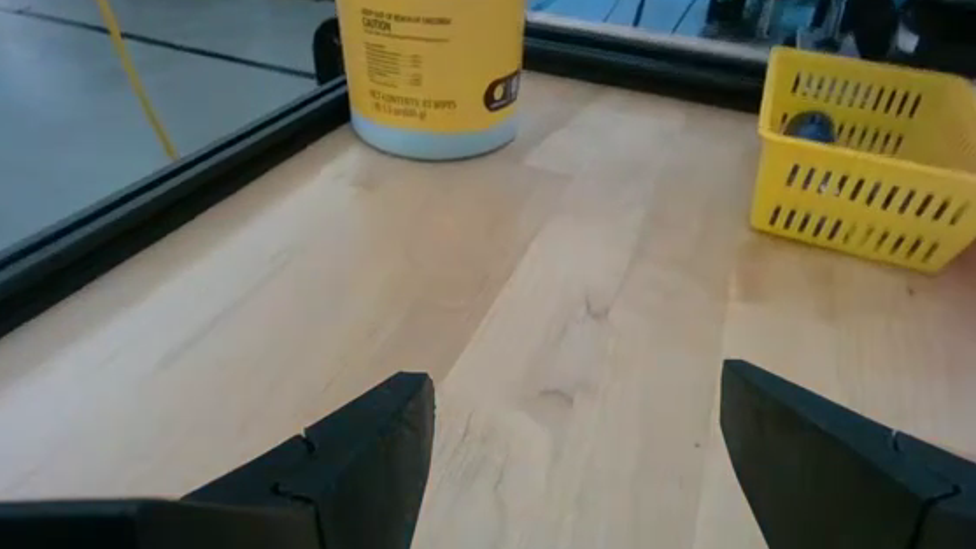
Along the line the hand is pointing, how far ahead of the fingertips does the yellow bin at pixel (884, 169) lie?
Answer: ~155 millimetres.
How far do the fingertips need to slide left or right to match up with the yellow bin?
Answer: 149 millimetres right.
